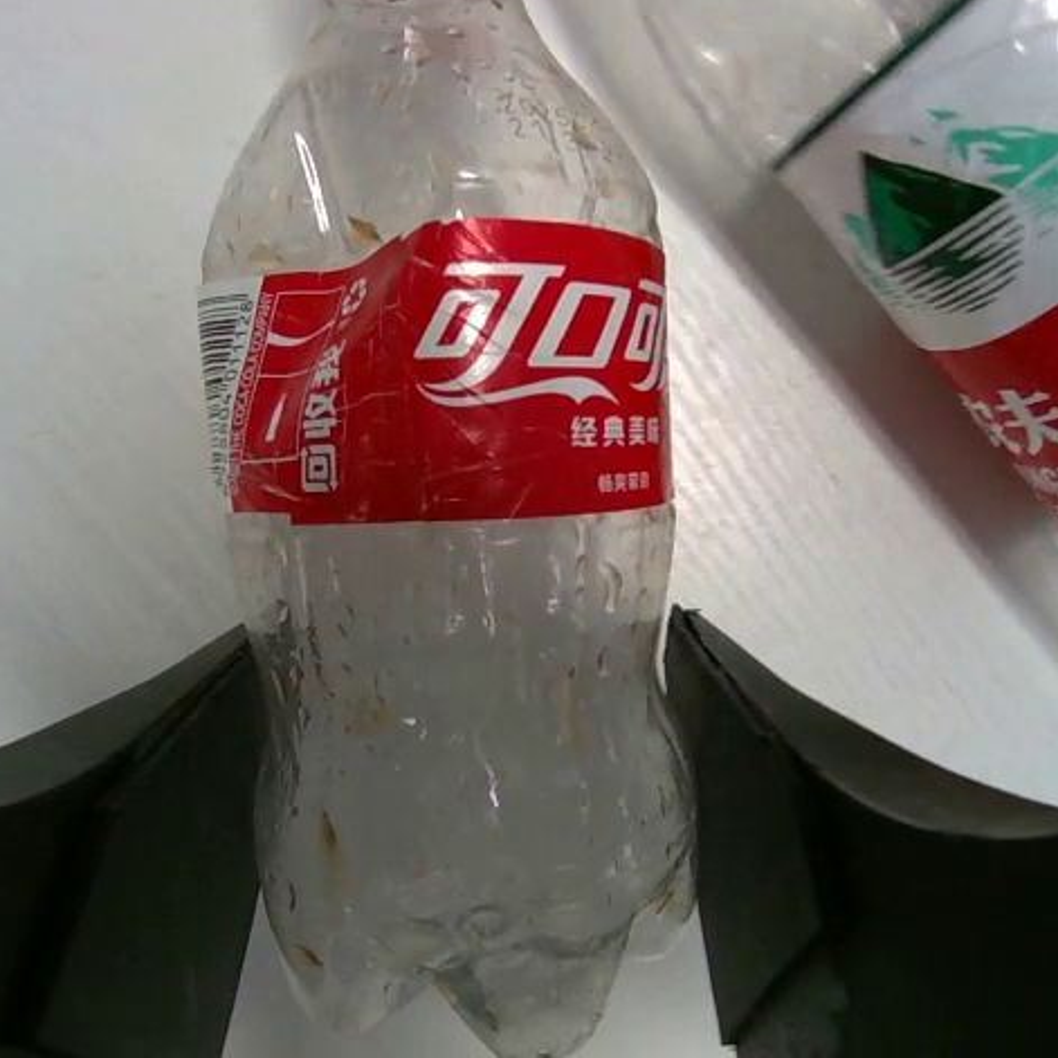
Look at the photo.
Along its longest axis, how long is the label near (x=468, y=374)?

Roughly 5.7 centimeters.

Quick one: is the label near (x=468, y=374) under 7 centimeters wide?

Yes.

